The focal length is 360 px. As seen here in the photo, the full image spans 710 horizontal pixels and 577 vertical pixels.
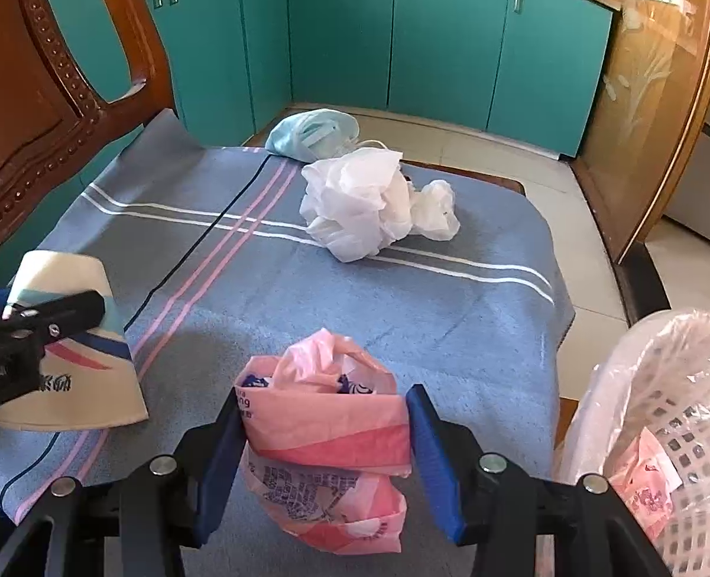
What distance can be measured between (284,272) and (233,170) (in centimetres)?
15.5

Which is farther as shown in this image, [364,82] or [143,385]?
[364,82]

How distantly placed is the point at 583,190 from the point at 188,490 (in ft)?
5.154

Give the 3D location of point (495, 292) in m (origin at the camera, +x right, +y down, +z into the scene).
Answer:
(0.093, 0.002, 0.229)

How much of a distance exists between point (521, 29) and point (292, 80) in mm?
979

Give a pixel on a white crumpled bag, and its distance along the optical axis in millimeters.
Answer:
[358, 203], 207 millimeters

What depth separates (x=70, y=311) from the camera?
0.122m

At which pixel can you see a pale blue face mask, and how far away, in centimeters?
(312, 129), 29.6 centimeters

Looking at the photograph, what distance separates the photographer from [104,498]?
2.30 inches

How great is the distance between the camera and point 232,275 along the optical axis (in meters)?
0.241

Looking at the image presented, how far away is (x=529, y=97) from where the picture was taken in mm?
1197

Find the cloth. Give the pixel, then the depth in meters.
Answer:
(394, 304), 0.224 meters

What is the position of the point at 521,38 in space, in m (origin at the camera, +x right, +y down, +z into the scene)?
(0.645, -0.944, 1.029)

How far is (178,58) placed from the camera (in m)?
0.713

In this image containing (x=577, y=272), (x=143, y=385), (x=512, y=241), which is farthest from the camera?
(x=577, y=272)

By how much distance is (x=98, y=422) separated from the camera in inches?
5.25

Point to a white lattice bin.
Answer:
(689, 392)

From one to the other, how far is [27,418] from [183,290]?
5.52 inches

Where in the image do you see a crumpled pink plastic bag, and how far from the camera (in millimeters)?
(330,440), 98 millimeters

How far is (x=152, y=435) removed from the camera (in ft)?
0.527

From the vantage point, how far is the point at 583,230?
104.4 centimetres

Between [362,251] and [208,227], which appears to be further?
[208,227]
